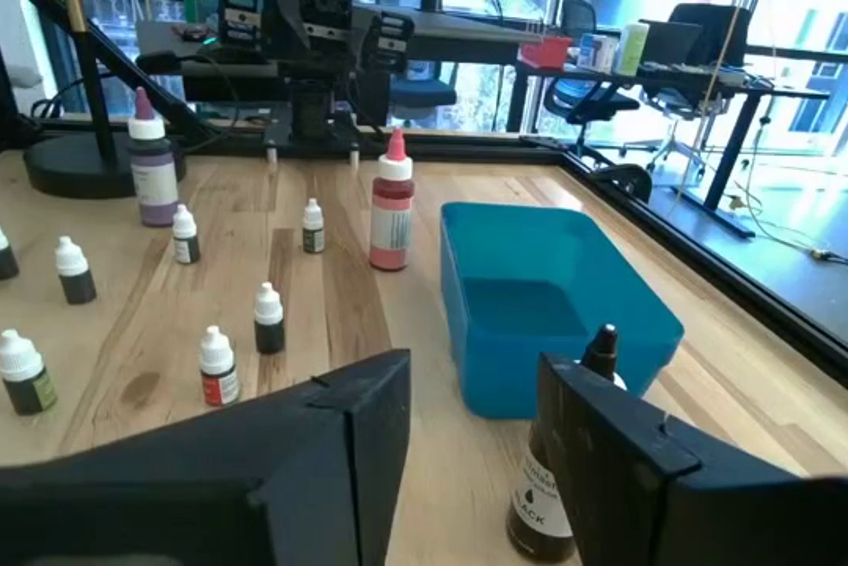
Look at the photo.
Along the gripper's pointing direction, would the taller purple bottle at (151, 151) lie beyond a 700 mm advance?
No.
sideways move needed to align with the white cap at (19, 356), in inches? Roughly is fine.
From here, 9 in to the left.
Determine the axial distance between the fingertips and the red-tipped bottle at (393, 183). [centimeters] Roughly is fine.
Estimated 31 cm.
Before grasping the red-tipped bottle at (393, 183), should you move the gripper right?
No.
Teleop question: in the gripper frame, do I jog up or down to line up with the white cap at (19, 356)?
Move down.
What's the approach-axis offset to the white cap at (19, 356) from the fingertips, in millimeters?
133 mm along the approach axis.
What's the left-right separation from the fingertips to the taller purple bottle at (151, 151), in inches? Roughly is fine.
About 10 in to the left.
